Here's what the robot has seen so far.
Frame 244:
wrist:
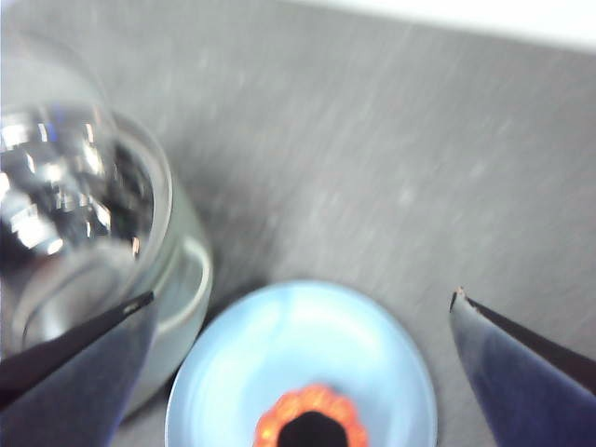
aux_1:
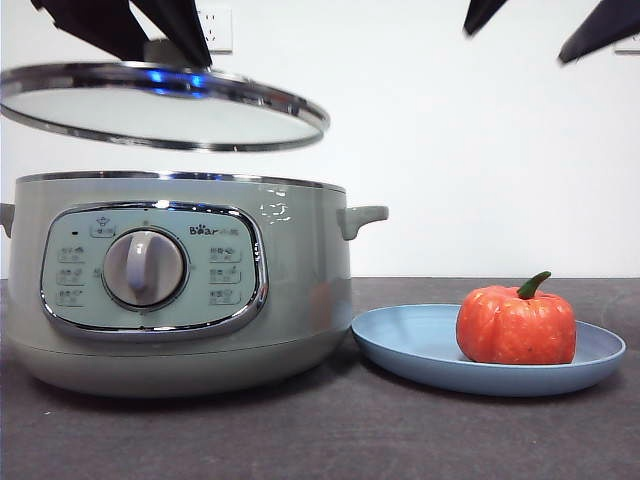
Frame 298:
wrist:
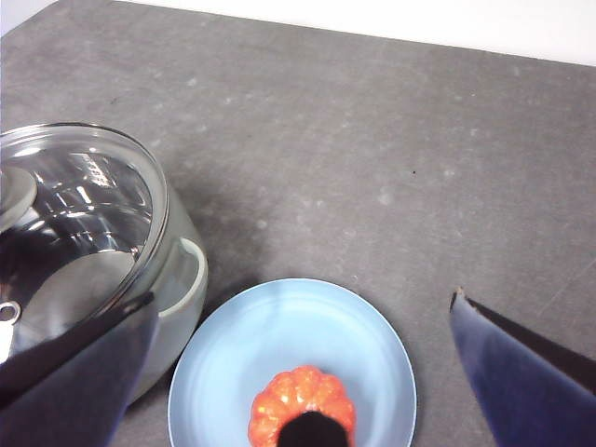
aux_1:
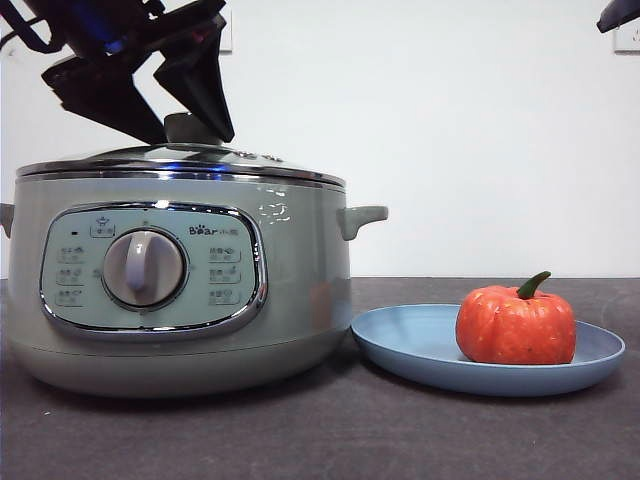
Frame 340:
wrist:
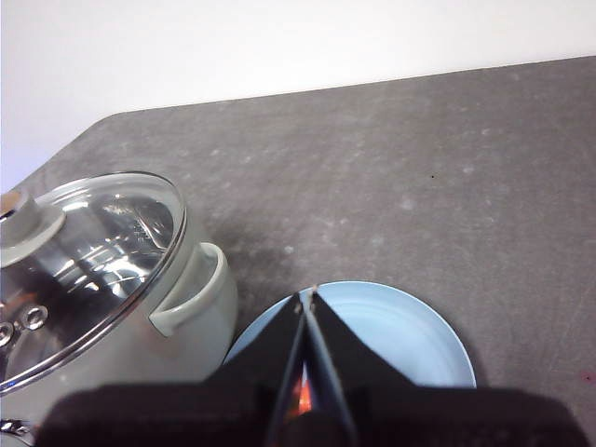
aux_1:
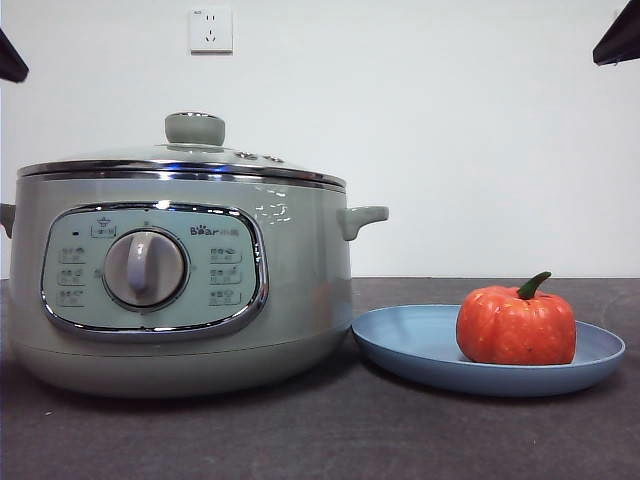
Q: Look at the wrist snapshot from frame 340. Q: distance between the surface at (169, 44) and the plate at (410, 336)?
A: 752mm.
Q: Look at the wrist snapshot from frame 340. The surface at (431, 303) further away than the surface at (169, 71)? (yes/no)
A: No.
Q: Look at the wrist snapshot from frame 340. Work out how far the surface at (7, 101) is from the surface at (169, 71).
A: 516mm.
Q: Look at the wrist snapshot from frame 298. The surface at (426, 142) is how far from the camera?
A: 538mm.
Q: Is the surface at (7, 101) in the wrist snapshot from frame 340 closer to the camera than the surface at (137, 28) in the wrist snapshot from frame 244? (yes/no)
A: No.
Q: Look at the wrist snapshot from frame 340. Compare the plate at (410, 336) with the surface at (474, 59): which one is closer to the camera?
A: The plate at (410, 336).
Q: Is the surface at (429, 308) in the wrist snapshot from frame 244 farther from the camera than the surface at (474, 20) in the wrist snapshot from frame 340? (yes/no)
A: No.
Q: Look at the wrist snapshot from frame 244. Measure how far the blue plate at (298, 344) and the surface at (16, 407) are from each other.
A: 305mm.
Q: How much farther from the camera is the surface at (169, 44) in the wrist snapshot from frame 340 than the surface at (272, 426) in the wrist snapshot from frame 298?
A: 541mm.
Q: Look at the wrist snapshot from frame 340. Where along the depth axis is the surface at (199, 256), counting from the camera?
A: 329mm.
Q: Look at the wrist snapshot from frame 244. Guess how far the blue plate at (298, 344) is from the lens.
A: 364mm.
